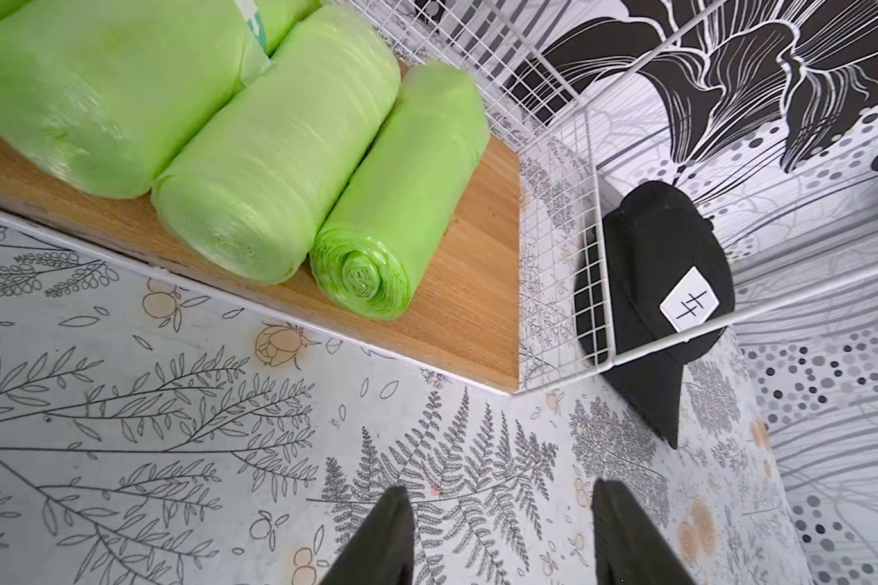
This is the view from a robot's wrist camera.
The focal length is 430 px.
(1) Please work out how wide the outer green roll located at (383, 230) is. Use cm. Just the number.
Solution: 4.9
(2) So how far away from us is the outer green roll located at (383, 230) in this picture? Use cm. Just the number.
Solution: 17.6
